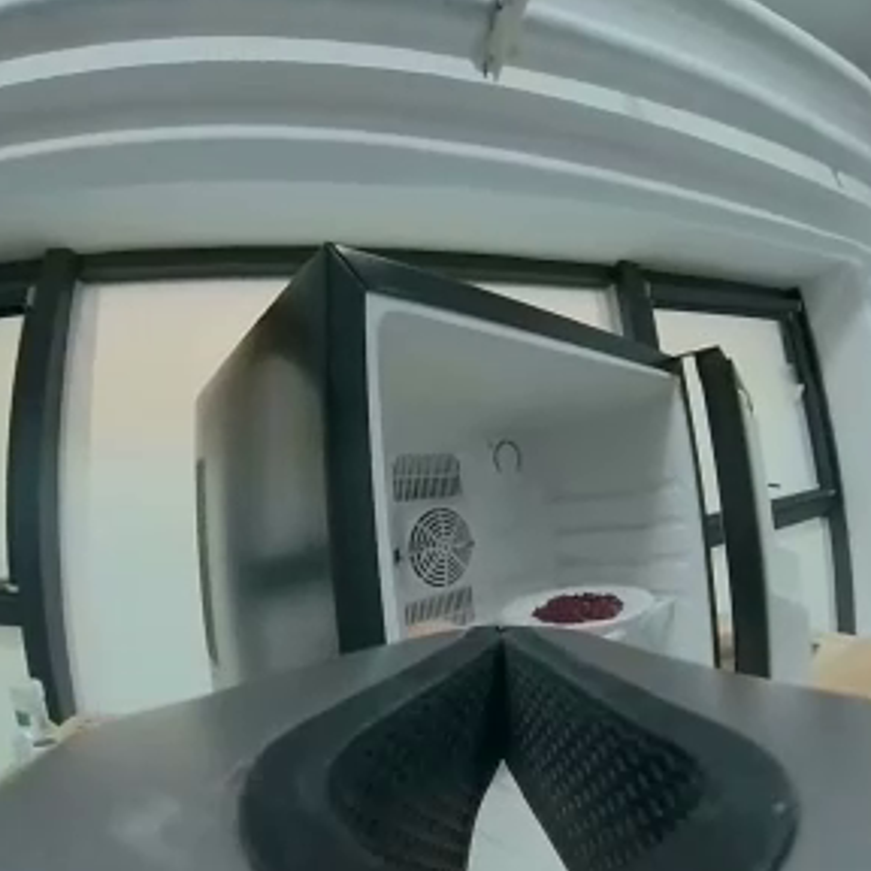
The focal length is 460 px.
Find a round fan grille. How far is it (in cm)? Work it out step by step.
Pixel: (437, 545)
Edge pixels: (441, 509), (441, 585)
Apparent span = 585 - 509 = 76 px
Physical span ≈ 7.8 cm
Distance = focal length * physical span / apparent span = 460 * 7.8 / 76 = 47.2 cm
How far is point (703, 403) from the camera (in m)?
0.473
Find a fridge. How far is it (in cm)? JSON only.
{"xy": [424, 455], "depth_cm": 47.5}
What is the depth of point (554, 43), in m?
0.811
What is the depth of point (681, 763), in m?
0.056
